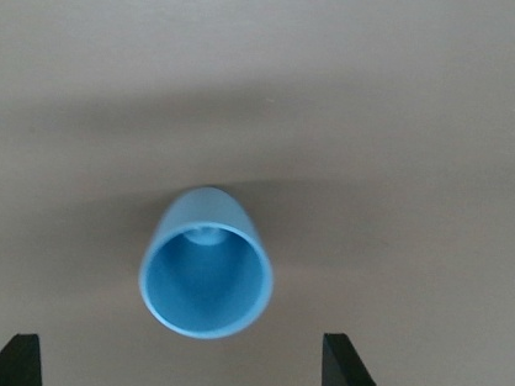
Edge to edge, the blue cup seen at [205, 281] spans 0.081 meters.
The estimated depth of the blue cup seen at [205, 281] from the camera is 0.356 meters.
